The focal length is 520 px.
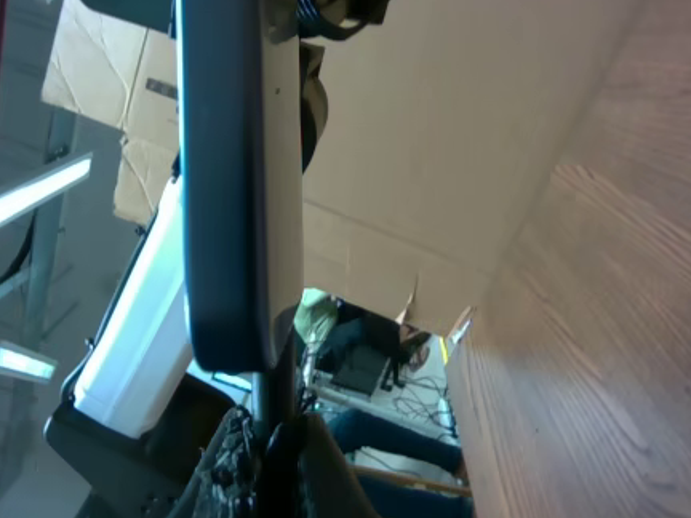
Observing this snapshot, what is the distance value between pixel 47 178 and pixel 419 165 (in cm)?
288.3

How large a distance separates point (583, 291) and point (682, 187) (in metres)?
0.156

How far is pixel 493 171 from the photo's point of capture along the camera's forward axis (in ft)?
2.775

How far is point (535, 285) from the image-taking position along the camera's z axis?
0.760 metres

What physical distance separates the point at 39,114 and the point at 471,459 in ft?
12.387

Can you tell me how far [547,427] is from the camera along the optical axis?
1.998ft

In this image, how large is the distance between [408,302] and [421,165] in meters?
0.240

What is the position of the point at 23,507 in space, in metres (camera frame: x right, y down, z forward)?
(-2.814, 2.182, 4.282)

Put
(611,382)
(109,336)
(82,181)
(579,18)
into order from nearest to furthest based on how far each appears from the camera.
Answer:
(109,336) → (611,382) → (579,18) → (82,181)

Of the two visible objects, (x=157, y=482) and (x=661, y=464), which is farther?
(x=661, y=464)

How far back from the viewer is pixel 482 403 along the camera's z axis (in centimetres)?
77.2

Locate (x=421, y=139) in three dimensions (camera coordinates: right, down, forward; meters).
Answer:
(0.118, -0.188, 0.830)

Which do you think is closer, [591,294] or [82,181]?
[591,294]

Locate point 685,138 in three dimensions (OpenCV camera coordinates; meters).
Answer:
(0.351, -0.126, 0.574)

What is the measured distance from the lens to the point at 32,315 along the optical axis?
393.4cm

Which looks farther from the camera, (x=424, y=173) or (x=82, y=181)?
(x=82, y=181)

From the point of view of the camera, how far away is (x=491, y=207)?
2.832ft

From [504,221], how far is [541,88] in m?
0.209

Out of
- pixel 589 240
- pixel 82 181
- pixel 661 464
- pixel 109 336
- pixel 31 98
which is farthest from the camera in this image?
pixel 82 181

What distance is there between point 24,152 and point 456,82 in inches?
142.02

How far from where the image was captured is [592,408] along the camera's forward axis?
21.64 inches

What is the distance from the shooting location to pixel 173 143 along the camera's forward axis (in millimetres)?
828

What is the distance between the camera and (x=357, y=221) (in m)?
0.877
